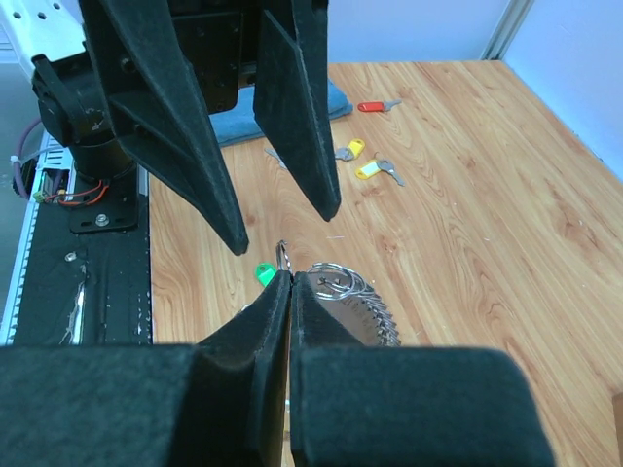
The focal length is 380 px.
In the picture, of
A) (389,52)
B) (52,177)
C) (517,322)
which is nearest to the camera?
(517,322)

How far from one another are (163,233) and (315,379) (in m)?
0.434

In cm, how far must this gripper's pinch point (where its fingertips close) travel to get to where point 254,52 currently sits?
10.6

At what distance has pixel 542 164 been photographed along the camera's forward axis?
1.978 feet

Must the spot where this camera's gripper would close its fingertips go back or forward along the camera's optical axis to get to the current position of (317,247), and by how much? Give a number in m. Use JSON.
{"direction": "forward", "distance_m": 0.300}

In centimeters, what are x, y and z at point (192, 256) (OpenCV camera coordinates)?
(-12.9, 2.8, 42.0)

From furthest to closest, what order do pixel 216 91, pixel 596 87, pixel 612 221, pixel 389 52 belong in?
pixel 389 52
pixel 596 87
pixel 612 221
pixel 216 91

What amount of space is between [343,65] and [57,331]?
615 mm

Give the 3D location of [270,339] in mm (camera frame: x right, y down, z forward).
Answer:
(-8, 23, 82)

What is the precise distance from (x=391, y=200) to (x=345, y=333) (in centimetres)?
44.0

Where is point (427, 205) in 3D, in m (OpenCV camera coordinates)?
(0.162, -0.035, 0.514)

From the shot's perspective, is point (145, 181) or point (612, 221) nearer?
point (145, 181)

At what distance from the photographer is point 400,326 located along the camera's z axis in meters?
0.401

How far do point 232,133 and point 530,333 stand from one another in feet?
1.463

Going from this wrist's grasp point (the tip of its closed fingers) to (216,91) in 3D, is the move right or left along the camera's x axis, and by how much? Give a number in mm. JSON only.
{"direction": "left", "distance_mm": 37}

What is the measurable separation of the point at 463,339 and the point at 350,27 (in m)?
0.597

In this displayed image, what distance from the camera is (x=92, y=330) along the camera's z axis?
0.356 m

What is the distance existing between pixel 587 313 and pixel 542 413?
0.150 meters

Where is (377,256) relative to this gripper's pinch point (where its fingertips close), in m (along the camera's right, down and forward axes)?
(0.088, 0.010, 0.303)

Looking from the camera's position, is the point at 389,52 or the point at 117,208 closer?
the point at 117,208

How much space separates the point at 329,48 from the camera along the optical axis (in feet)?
2.405

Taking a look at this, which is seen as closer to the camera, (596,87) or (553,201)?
(553,201)

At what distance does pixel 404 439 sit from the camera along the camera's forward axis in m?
0.029

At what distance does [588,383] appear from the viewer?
389 mm

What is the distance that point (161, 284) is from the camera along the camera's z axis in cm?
39.5

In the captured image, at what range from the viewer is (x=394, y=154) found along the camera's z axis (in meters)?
0.569

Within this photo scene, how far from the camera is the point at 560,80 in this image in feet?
2.325
